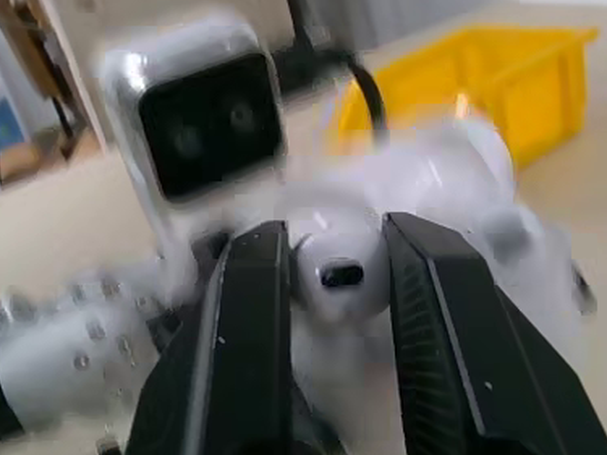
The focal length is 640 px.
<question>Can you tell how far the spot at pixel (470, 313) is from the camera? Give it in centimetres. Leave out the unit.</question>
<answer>7.0</answer>
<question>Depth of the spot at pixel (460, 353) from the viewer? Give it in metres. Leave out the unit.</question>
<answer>0.065</answer>
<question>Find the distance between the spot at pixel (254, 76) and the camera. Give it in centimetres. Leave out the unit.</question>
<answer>18.5</answer>
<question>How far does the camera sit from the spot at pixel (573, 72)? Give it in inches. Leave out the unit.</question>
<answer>18.6</answer>
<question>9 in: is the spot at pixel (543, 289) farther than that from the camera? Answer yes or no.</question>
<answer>no</answer>
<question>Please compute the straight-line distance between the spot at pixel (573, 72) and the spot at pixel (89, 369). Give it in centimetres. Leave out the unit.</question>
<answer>41.0</answer>
